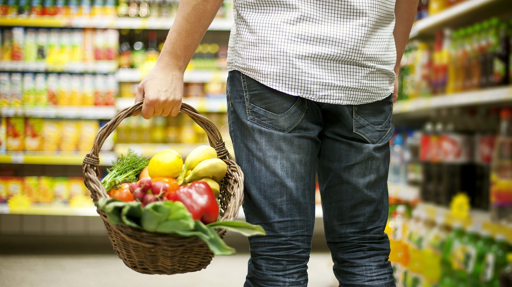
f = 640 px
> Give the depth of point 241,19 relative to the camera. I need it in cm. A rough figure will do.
139
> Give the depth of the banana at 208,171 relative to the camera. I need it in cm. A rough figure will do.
142
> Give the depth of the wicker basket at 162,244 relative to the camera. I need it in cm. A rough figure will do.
121
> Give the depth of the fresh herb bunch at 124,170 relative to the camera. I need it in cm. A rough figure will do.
155
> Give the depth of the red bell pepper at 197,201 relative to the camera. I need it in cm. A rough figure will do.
126
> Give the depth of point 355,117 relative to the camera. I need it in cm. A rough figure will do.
138
